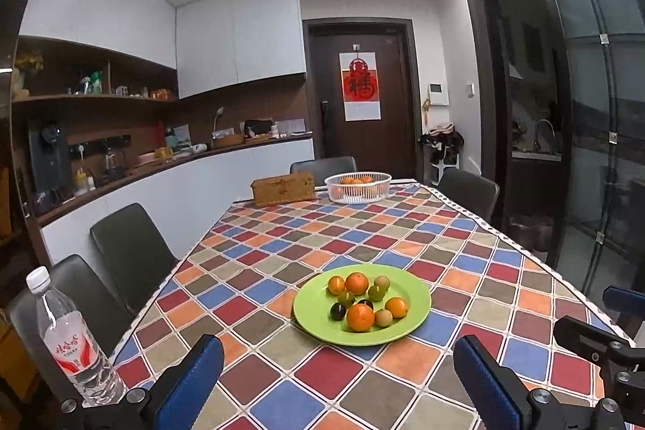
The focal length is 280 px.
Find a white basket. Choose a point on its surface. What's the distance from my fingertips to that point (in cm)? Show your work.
Where the fingertips would meet: pixel (338, 330), depth ≈ 13.1 cm
White basket: pixel (358, 189), depth ≈ 96.6 cm
Forward = object depth - fingertip depth = 96.6 - 13.1 = 83.5 cm
Right of the fingertips ≈ 7.0 cm
Down from the fingertips ≈ -27.2 cm
Distance = √(forward² + right² + down²) = √(83.5² + 7.0² + (-27.2)²) = 88.1 cm
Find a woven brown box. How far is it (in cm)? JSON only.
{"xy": [283, 189], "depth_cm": 108.4}
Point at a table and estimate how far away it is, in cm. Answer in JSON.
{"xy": [324, 427], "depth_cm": 26.4}
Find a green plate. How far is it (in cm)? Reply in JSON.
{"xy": [312, 312], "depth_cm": 43.6}
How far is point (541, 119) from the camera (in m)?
2.118
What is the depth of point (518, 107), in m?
2.103
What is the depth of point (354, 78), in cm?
218.2
